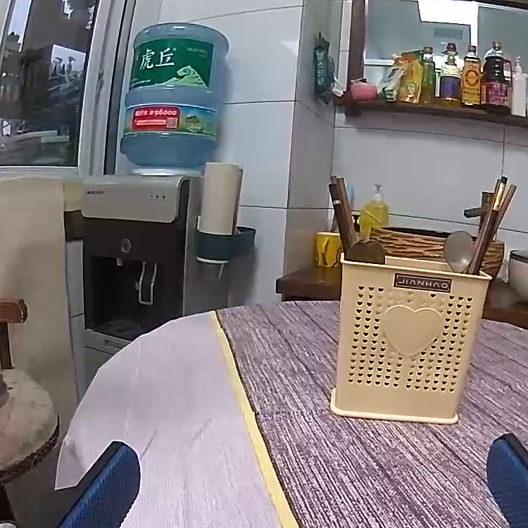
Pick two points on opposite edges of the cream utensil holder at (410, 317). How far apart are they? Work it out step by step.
Actual size ≈ 13.0 cm
Edge pixels: (339, 334), (473, 344)
Size in the image = sqrt((473 - 339)^2 + (344 - 334)^2) = 134 px
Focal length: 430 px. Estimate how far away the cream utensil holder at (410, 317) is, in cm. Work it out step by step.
Distance from the camera = focal length * actual size / size in the image = 430 * 13.0 / 134 = 41.7 cm
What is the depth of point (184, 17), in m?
1.067
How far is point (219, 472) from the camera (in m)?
0.315
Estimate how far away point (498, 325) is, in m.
0.803
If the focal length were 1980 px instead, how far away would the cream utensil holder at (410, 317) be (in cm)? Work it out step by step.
Distance from the camera = focal length * actual size / size in the image = 1980 * 13.0 / 134 = 192.1 cm
